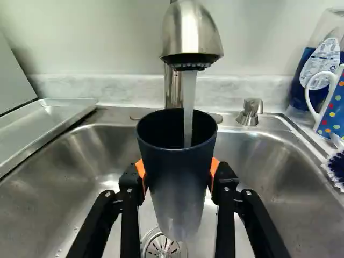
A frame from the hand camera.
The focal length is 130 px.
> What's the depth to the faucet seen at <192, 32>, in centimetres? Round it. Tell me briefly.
The camera is separated from the faucet seen at <192, 32> by 9 cm.
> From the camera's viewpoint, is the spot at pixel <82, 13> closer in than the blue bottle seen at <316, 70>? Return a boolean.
false
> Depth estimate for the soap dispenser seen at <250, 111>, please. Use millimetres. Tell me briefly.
Looking through the camera, the soap dispenser seen at <250, 111> is about 320 mm away.
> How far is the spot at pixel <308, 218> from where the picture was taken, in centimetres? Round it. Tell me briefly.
The camera sees the spot at pixel <308, 218> at a depth of 22 cm.
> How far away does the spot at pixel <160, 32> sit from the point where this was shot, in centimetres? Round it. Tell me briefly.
The spot at pixel <160, 32> sits 34 cm from the camera.
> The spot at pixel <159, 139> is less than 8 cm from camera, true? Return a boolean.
false
